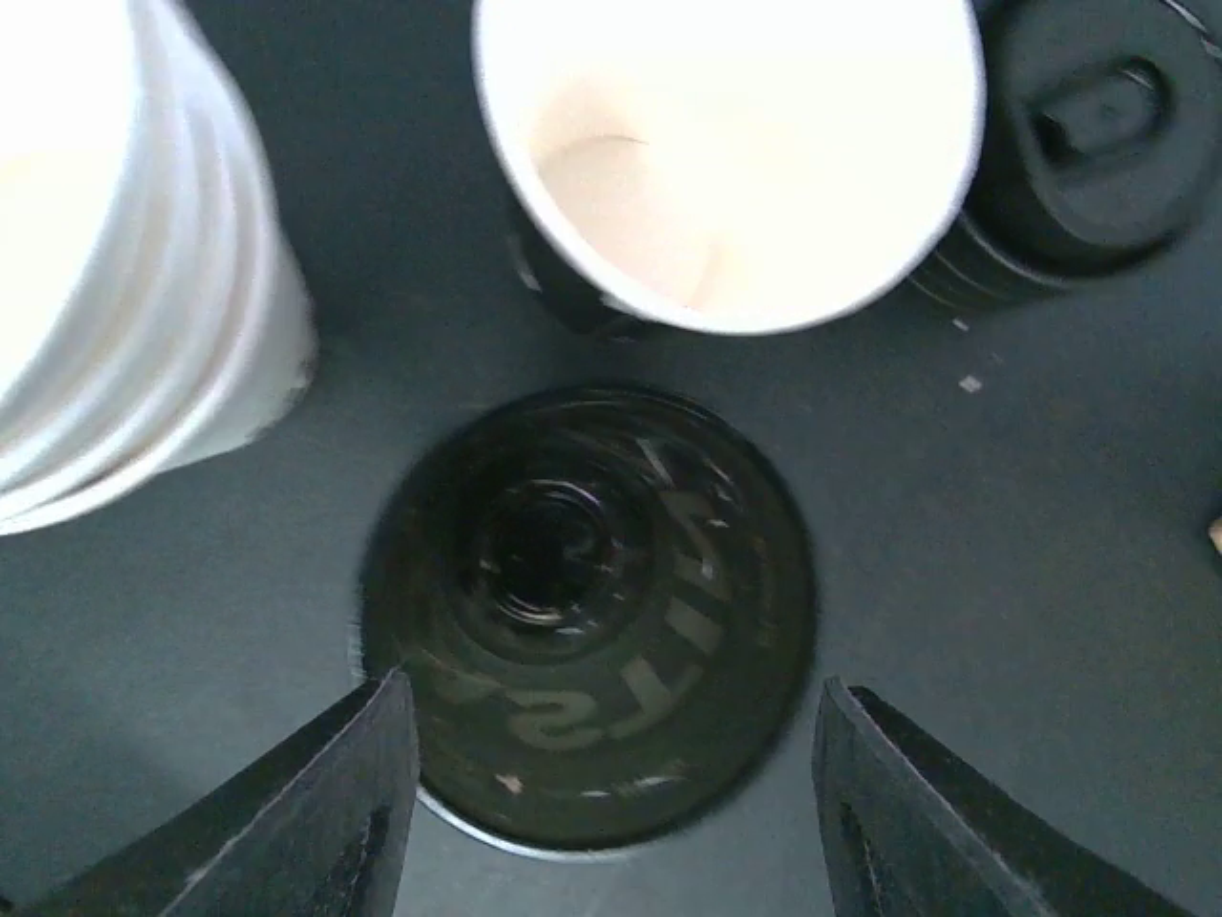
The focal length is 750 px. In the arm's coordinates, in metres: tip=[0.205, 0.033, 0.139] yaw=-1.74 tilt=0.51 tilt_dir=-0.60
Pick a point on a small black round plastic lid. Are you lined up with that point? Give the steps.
Small black round plastic lid: at (1104, 86)
Spot straight below the gripper: (528, 588)
Gap right in the picture ≈ 0.145 m
Gap up in the picture ≈ 0.132 m
Picture right, in the arm's axes = (cos(yaw), sin(yaw)) = (cos(-1.74), sin(-1.74)) = (-0.168, -0.986)
Picture up, in the arm's axes = (-sin(yaw), cos(yaw)) = (0.986, -0.168)
Move = gap right × picture right + gap up × picture up = 0.145 × (-0.168, -0.986) + 0.132 × (0.986, -0.168) = (0.106, -0.165) m
New position = tip + move = (0.205, 0.033) + (0.106, -0.165) = (0.311, -0.132) m
Length of the move = √(0.106² + (-0.165)²) = 0.196 m
Lined up (within 0.02 m)? 0.196 ≥ 0.02, so no
